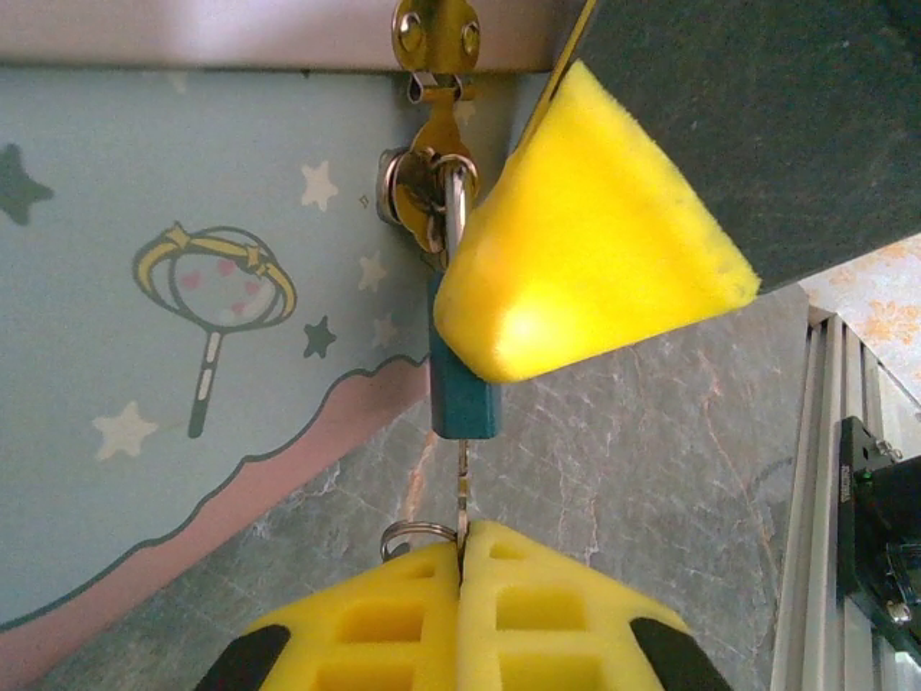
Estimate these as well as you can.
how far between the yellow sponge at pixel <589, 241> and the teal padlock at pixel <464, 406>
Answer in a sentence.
The teal padlock at pixel <464, 406> lies at a distance from the yellow sponge at pixel <589, 241> of about 3.0 centimeters.

